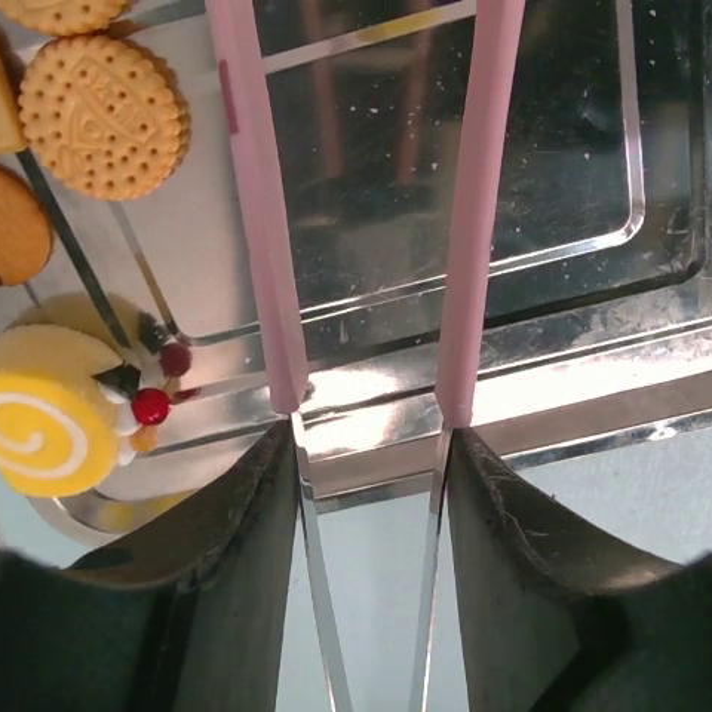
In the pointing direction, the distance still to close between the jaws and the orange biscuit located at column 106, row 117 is 9.9 cm.
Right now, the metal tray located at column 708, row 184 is 15.7 cm from the gripper tips.
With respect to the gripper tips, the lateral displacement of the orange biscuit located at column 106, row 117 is 8.3 cm left.
